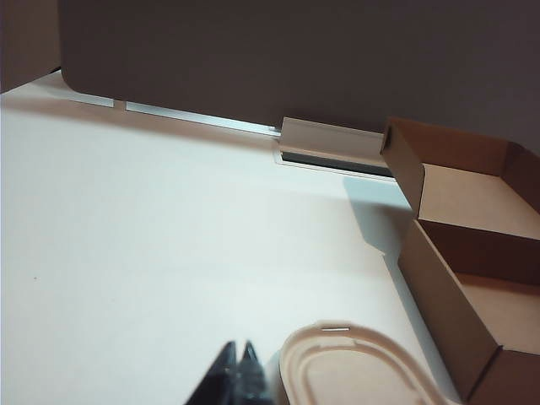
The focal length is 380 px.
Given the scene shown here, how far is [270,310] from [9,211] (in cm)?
29.3

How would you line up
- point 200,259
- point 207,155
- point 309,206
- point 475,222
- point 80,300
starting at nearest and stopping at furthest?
1. point 80,300
2. point 200,259
3. point 475,222
4. point 309,206
5. point 207,155

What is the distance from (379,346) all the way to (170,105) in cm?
62.3

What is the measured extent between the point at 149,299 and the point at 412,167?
331 mm

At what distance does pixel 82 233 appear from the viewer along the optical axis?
39.2 cm

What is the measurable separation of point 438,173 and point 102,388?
1.708 feet

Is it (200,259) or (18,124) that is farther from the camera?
(18,124)

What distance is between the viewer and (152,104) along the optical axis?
2.519 feet

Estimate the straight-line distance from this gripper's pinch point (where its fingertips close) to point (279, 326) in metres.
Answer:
0.245

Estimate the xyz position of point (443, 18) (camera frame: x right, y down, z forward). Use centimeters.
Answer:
(29.6, -32.9, 68.6)

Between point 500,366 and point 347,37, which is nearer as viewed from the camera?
point 500,366

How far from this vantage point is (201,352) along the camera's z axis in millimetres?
292

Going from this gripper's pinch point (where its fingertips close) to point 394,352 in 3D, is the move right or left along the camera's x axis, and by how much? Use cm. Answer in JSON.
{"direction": "right", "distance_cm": 10.7}

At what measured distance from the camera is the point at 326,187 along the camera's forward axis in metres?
0.616

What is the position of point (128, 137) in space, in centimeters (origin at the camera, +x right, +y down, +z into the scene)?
(-24.7, -10.9, 64.1)

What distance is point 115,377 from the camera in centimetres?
26.1

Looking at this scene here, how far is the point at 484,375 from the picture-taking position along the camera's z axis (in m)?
0.287

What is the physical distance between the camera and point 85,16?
69.3 centimetres

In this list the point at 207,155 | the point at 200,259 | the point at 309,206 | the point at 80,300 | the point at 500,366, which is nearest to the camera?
the point at 500,366

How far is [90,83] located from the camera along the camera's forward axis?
0.752 metres

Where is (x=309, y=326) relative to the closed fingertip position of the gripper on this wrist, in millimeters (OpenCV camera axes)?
(36, 66, 229)

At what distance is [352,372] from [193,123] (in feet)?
1.974

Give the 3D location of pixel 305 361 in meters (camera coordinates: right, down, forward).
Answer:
(0.023, 0.124, 0.302)

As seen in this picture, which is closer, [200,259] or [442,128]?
[200,259]

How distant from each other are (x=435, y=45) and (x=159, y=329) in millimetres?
682

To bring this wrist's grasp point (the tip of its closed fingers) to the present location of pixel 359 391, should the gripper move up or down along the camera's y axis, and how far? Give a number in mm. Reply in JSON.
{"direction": "down", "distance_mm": 101}

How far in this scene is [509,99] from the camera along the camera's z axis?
76.4 centimetres
